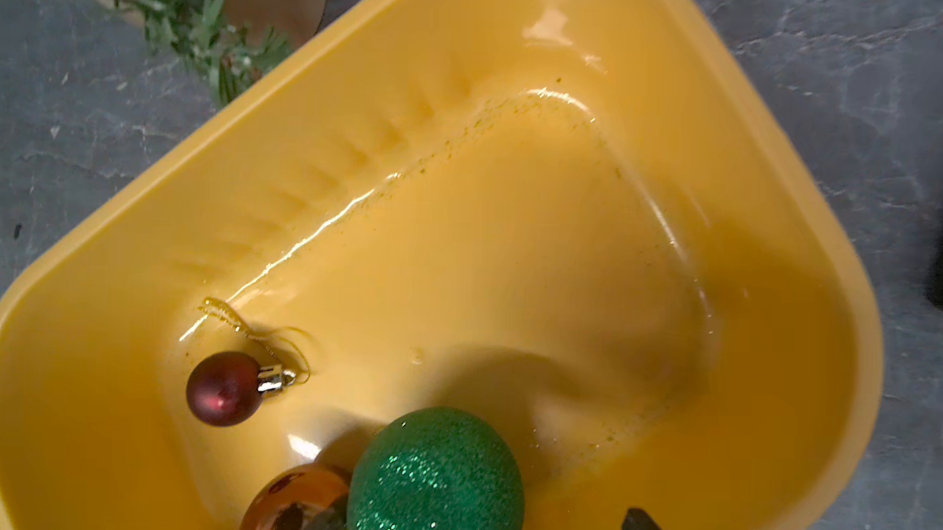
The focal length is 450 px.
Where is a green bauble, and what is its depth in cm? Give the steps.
Position in the image: (438, 494)
Opposite edges: (348, 511), (523, 511)
Span in pixels = 523 - 348 = 175 px
Real span ~ 5.4 cm
Depth = focal length * real span / span in pixels = 450 * 5.4 / 175 = 13.9 cm
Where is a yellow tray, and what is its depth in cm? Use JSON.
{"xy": [509, 193], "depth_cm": 17.9}
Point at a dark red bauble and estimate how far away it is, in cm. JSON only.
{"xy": [223, 396], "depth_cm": 17.5}
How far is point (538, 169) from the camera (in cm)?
17.7
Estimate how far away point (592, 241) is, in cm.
17.4
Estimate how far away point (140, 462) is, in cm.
17.5
